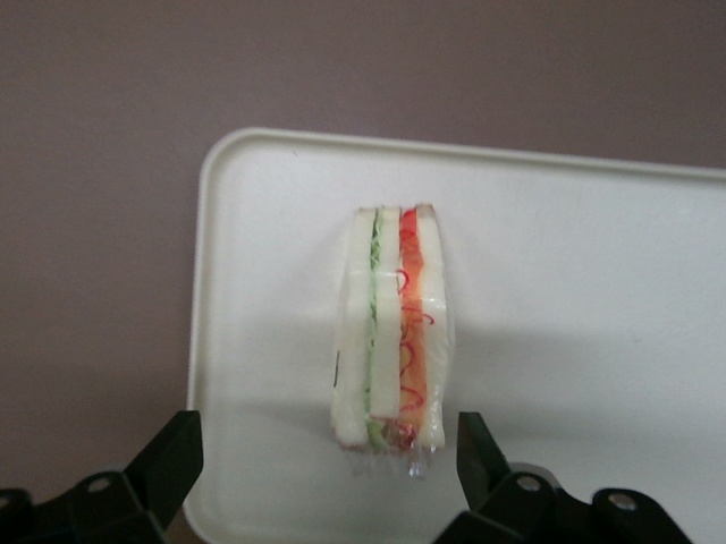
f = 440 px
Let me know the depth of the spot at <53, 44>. about 0.270 m
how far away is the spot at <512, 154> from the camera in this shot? about 0.269 m
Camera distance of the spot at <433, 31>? about 0.268 m
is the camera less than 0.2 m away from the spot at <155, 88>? no
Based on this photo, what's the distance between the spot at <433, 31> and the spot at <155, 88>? about 0.175 m
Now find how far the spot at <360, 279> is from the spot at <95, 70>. about 0.214 m
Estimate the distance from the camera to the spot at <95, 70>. about 0.271 m
